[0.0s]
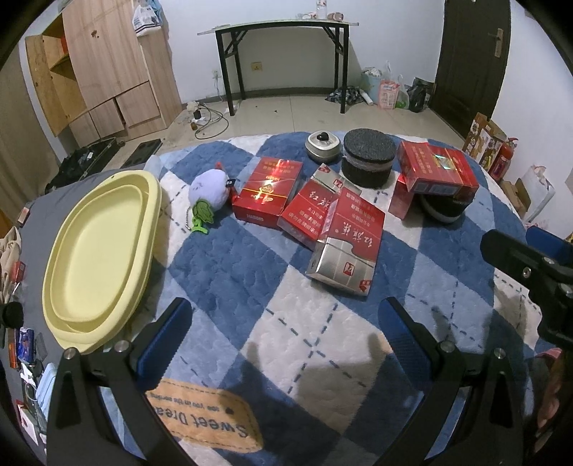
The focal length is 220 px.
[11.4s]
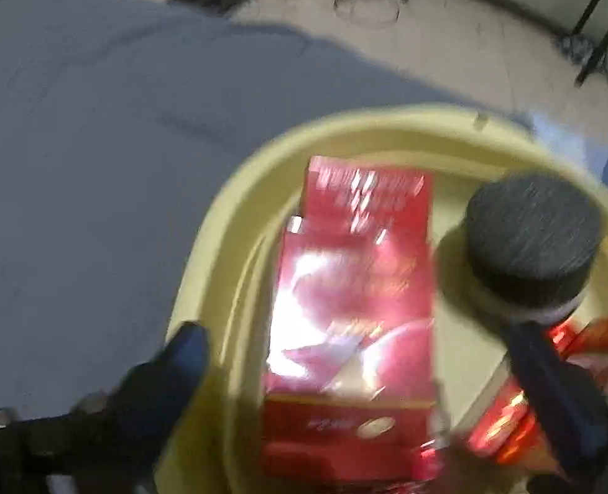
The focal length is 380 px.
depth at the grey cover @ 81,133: 19.9 cm
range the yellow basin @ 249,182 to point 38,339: 13.0 cm
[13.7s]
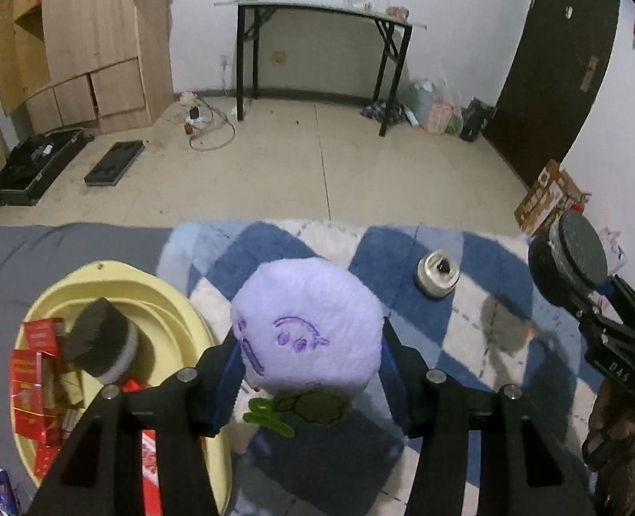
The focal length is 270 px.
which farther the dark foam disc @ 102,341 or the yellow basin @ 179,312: The yellow basin
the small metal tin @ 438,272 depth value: 26.4 cm
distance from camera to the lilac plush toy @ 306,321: 9.7 cm
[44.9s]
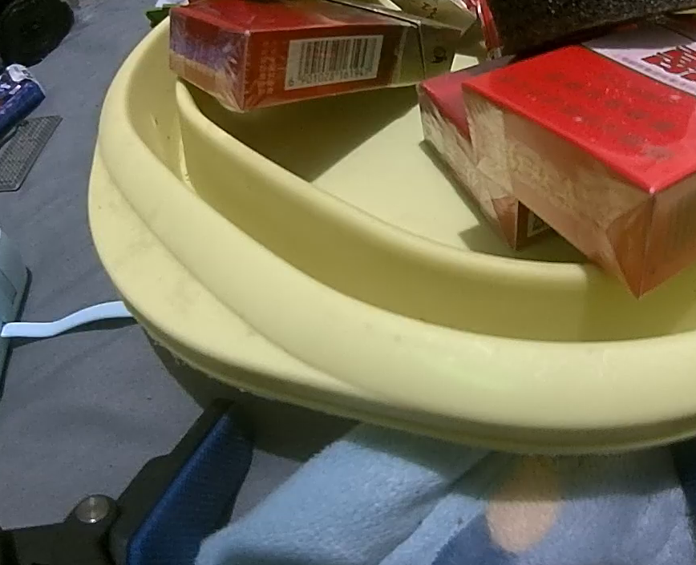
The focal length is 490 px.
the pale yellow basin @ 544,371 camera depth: 5.9 cm
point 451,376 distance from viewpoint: 6.1 cm
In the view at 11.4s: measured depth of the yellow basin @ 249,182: 16.1 cm
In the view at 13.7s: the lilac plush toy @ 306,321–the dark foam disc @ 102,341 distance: 17.4 cm
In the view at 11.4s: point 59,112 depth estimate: 20.2 cm
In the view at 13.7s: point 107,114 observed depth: 109.9 cm
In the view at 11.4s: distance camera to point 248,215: 16.1 cm
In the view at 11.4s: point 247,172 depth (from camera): 16.3 cm
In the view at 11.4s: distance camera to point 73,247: 17.2 cm
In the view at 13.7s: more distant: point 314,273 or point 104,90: Point 104,90
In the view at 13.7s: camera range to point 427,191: 122.1 cm
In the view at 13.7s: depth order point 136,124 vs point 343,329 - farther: Point 136,124
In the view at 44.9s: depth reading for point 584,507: 8.7 cm
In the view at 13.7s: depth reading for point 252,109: 147.1 cm
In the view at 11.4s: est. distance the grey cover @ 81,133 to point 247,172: 12.4 cm
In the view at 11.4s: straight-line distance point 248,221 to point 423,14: 144.6 cm
